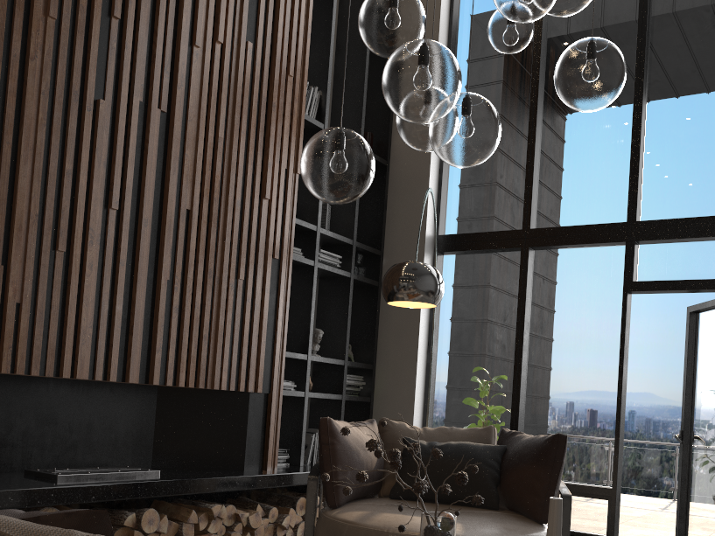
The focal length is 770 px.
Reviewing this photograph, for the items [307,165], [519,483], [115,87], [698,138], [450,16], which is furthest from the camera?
[450,16]

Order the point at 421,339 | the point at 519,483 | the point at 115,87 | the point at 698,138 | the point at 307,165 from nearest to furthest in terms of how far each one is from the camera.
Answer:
the point at 307,165
the point at 519,483
the point at 115,87
the point at 698,138
the point at 421,339

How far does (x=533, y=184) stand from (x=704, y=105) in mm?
1384

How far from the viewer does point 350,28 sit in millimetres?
7020

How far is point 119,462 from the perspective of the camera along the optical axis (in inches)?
189

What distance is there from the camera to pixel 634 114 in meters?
6.10

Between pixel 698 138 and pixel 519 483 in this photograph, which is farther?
pixel 698 138

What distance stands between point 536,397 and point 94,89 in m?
3.97

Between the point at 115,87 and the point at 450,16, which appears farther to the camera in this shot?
the point at 450,16

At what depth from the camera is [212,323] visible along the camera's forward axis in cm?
493

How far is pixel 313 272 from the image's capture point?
20.0 feet

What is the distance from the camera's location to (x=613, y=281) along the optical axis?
6.02 m

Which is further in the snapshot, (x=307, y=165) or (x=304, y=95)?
(x=304, y=95)

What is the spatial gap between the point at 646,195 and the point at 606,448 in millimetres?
1995

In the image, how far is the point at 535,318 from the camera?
6.33 meters

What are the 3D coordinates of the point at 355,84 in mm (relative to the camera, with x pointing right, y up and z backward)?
(-12, 1559, -6872)

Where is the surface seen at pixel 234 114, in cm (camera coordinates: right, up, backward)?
(-80, 99, -520)

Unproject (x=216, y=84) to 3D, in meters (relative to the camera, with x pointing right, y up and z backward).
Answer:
(-0.89, 1.15, -5.08)

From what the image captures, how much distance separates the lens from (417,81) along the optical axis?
2.27m

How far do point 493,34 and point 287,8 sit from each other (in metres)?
3.17

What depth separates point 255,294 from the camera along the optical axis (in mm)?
5279

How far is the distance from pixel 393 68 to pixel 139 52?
8.88 ft

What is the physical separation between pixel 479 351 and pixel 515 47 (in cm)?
402
